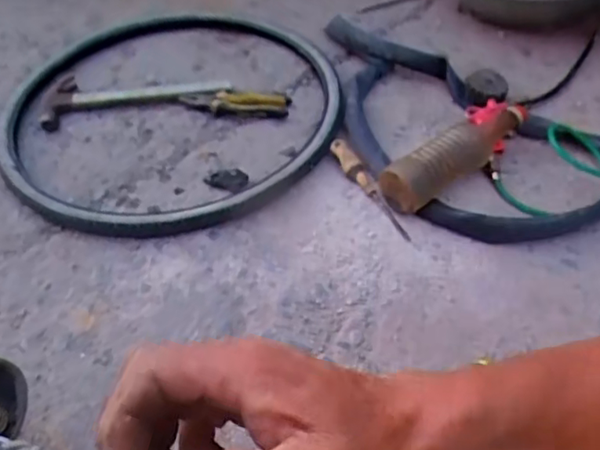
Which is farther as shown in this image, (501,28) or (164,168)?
(501,28)

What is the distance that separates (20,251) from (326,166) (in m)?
0.477

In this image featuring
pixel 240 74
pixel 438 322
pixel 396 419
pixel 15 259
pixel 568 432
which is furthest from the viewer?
pixel 240 74

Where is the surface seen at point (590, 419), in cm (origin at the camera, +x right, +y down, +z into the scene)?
(14.6, 9.7, 28.8)

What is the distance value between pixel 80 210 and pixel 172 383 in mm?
720

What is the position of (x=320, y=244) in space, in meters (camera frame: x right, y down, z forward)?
(0.030, 0.028, 0.860)

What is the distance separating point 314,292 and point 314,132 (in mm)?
341

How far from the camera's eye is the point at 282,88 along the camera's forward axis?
1.156m

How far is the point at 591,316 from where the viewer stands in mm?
752

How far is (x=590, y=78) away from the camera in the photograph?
43.07 inches

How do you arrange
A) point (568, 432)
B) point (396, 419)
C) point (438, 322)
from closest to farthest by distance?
point (396, 419) < point (568, 432) < point (438, 322)

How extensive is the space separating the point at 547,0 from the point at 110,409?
120.3 centimetres

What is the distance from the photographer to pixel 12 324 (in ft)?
2.579

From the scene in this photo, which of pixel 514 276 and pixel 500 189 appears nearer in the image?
pixel 514 276

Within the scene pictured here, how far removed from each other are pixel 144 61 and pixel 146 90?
0.084 metres

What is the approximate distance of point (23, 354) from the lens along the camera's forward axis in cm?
75.2

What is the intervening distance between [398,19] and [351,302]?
76.7 centimetres

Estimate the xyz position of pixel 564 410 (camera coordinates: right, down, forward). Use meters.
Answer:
(0.129, 0.091, 0.282)

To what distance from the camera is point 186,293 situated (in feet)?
2.640

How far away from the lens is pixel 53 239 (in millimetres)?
893

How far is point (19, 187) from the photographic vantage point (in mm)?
927

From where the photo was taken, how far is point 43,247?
88.4 cm

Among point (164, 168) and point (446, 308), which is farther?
point (164, 168)
